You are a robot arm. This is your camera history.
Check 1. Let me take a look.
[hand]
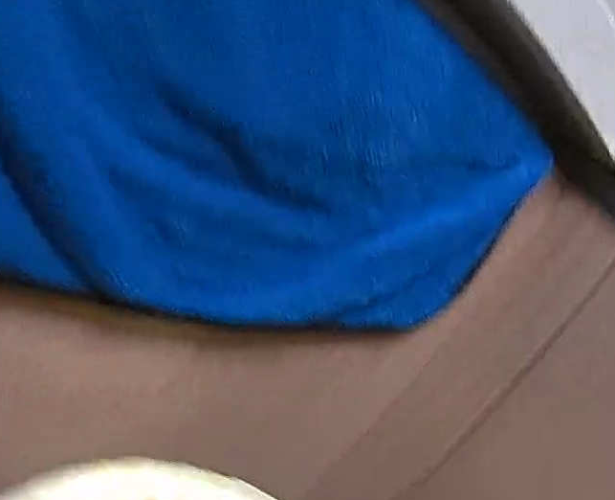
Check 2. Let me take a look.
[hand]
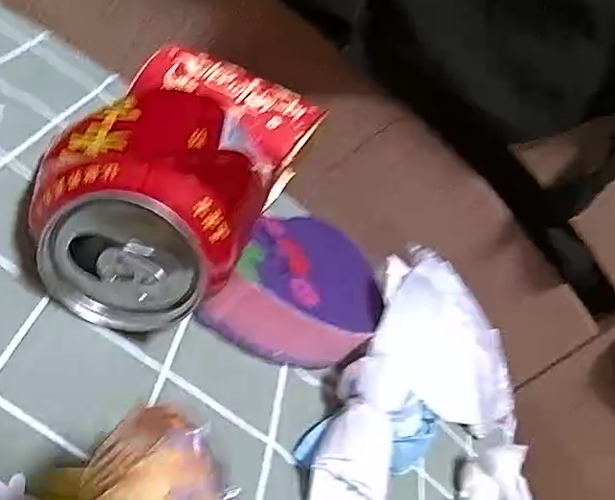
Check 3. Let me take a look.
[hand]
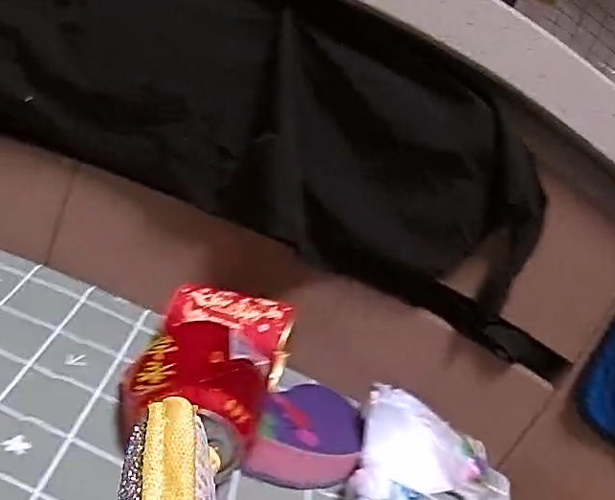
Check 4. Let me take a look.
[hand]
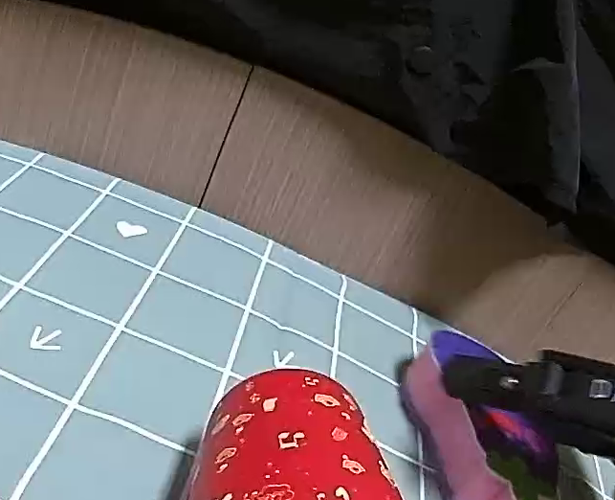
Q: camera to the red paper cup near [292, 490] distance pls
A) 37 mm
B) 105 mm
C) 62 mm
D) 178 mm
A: B
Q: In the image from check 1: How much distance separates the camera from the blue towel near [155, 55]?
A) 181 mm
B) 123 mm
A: A
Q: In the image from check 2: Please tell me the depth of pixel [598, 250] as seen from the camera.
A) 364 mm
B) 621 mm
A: A
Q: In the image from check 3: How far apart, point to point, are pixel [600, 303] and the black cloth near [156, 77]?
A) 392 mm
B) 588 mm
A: A
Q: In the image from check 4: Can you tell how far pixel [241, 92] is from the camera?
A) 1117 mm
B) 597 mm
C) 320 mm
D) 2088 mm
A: C
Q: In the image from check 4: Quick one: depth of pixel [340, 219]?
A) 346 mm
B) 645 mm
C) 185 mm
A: A
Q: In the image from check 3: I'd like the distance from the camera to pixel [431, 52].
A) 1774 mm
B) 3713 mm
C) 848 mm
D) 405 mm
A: D
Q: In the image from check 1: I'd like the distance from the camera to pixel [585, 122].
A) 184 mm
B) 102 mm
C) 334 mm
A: C
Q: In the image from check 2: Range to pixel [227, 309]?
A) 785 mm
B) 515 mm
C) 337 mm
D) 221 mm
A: D
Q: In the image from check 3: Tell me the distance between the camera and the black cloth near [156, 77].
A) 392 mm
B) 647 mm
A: A
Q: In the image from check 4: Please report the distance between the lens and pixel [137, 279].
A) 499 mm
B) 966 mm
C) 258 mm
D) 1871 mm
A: C
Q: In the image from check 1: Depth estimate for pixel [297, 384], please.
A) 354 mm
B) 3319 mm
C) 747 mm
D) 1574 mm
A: A
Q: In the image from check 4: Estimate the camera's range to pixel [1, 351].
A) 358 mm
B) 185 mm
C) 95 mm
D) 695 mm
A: B
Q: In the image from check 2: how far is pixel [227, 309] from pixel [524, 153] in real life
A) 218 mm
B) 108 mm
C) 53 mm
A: A
